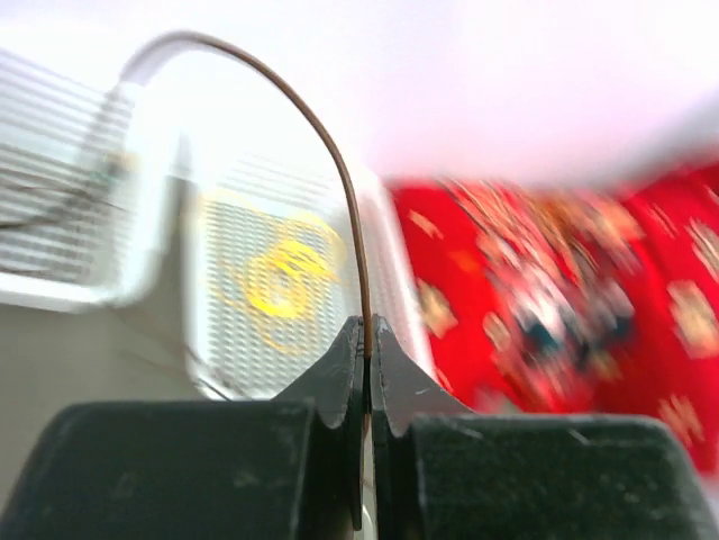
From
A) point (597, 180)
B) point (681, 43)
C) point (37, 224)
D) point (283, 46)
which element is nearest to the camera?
point (37, 224)

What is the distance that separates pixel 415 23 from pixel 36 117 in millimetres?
420

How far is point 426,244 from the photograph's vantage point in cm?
63.1

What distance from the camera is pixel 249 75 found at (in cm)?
50.7

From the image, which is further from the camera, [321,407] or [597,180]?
[597,180]

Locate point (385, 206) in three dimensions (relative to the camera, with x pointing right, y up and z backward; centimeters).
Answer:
(2.9, 9.1, -62.1)

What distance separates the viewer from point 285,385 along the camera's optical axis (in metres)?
0.499

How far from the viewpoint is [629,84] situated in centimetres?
63.4

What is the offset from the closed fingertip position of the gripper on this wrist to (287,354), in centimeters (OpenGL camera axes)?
(-9.4, -8.0, -37.1)

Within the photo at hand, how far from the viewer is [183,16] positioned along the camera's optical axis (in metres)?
0.438

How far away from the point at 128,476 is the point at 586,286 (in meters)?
0.749

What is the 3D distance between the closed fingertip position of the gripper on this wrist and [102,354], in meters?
0.366

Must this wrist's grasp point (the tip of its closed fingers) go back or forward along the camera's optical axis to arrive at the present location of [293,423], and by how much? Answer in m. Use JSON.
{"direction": "back", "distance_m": 0.114}

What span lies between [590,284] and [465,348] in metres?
0.260

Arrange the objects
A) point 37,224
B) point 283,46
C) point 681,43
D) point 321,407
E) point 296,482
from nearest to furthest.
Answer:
point 296,482 < point 321,407 < point 37,224 < point 283,46 < point 681,43

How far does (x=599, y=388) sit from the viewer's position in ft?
2.364

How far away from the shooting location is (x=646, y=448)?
3.2cm

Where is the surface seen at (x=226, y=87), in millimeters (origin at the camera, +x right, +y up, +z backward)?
(-164, 216, -514)

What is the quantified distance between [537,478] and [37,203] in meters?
0.546

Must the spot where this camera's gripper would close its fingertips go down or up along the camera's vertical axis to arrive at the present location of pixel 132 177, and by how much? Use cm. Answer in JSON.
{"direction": "up", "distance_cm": 11.7}

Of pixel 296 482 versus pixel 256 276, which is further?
pixel 256 276

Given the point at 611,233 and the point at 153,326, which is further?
the point at 611,233

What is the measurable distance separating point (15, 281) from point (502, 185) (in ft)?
2.238

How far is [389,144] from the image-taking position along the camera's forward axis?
0.643m

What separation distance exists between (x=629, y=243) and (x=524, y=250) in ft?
0.553

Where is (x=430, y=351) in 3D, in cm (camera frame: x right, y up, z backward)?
(8.4, -10.3, -56.3)

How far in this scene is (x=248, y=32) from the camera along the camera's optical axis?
0.464m
